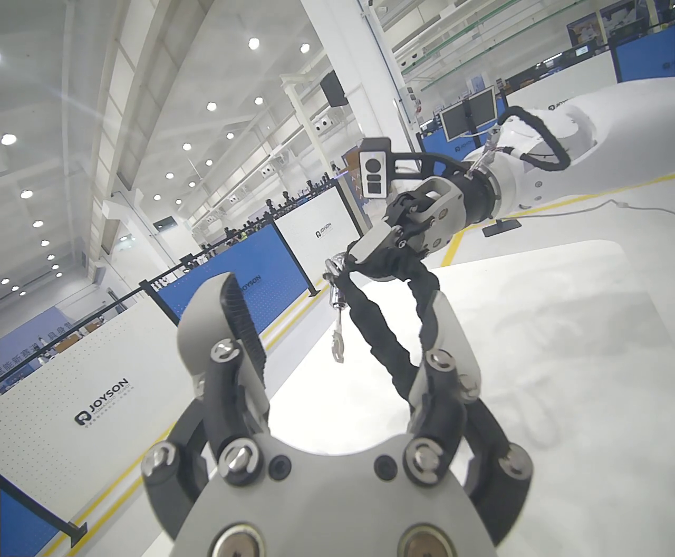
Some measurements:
From where the camera stands, is the surface at (417, 37) or the surface at (294, 57) closer? surface at (417, 37)
Say whether the surface at (468, 107) is located less than 9 feet from the camera that shot this. Yes or no? yes
Relative to the surface at (525, 300), how far back does the surface at (203, 57) sit? [feet] 10.3
Identify whichever of the surface at (84, 425) and the surface at (506, 382) lies farther from the camera. surface at (84, 425)
